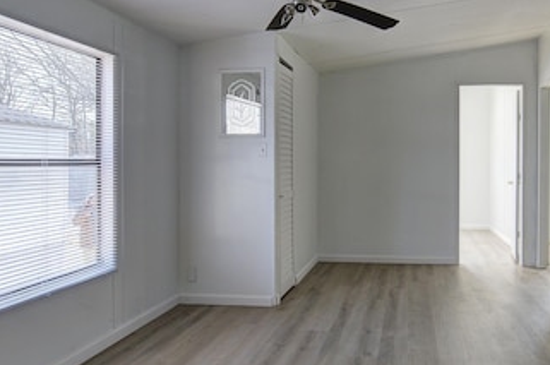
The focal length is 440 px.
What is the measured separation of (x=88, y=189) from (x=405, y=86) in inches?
144

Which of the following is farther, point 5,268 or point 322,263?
point 322,263

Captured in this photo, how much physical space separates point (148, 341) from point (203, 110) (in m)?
1.91

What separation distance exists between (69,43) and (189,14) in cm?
81

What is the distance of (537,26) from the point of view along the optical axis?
4173 millimetres

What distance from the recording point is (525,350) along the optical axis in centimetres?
268

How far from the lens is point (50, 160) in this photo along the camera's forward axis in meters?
2.90

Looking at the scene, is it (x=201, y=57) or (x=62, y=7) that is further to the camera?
(x=201, y=57)

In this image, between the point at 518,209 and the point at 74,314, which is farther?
the point at 518,209

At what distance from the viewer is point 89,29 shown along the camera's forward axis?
3126 mm

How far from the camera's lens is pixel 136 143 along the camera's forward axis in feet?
11.8

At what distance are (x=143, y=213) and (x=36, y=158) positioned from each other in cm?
102

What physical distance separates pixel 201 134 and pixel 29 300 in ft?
6.08

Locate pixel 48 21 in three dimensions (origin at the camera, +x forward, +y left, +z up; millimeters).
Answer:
(2809, 1241, 929)

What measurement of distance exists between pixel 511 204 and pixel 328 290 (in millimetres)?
3313

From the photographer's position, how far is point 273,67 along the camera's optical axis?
152 inches

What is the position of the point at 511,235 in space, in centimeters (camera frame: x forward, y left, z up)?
(576, -342, -77)

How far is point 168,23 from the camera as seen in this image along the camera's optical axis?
11.6 feet

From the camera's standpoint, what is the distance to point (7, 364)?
261 cm

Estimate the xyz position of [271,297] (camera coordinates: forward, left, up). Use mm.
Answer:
(3957, -15, -1004)

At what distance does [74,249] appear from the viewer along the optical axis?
3115mm

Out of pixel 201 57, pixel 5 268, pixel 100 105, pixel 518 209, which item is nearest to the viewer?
pixel 5 268

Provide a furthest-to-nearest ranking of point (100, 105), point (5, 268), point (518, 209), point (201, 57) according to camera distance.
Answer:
1. point (518, 209)
2. point (201, 57)
3. point (100, 105)
4. point (5, 268)
